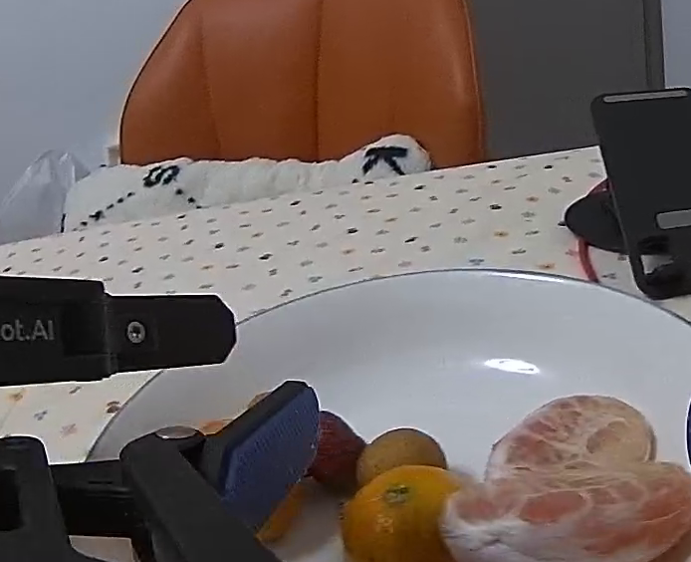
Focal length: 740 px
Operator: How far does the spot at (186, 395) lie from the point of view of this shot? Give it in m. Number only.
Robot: 0.265
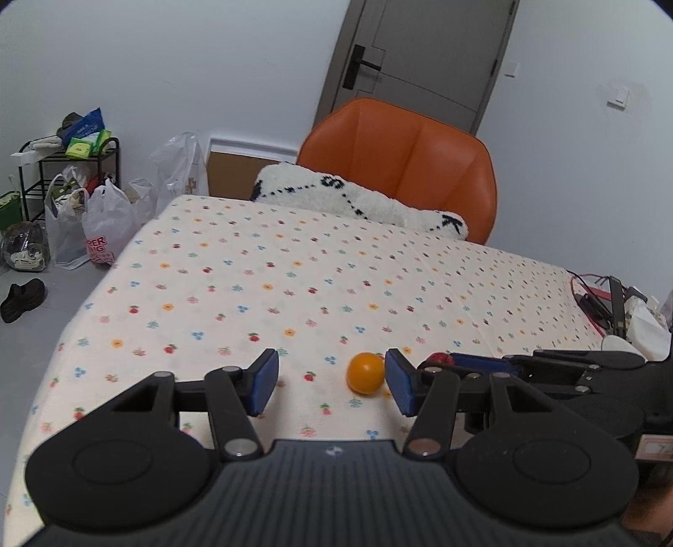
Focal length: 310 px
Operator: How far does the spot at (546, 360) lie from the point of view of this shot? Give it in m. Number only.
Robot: 0.160
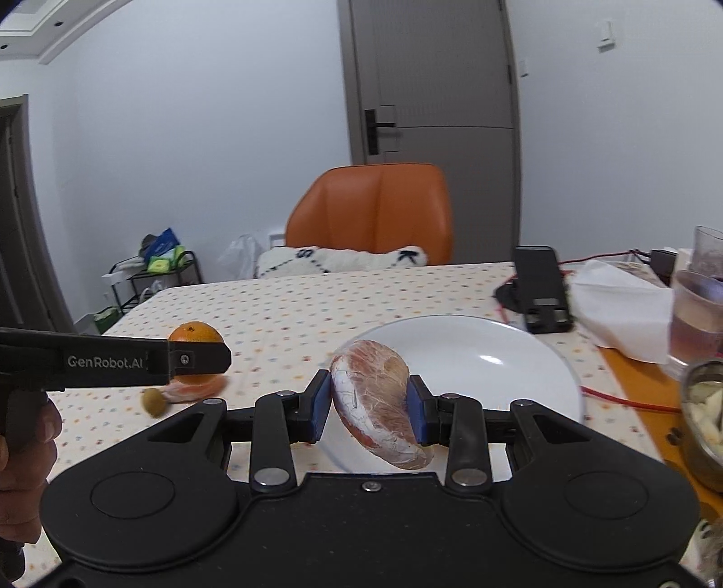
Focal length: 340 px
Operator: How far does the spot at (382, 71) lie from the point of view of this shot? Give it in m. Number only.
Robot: 1.403
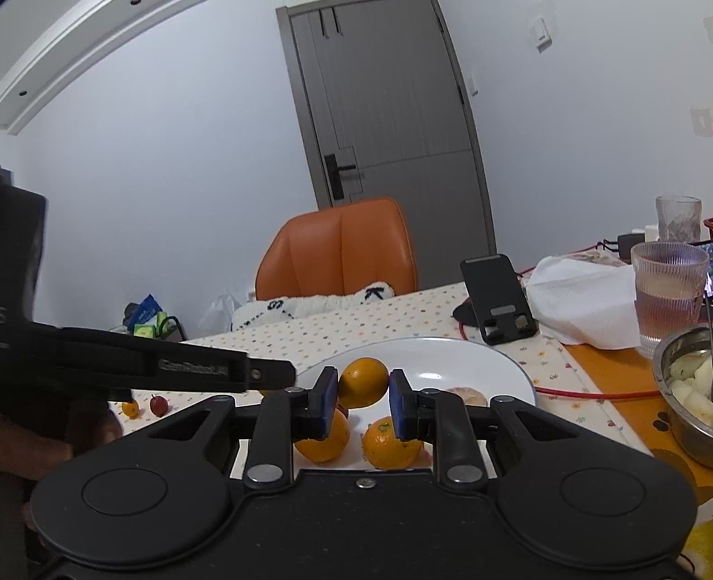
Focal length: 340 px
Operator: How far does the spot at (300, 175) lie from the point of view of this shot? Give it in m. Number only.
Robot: 1.676
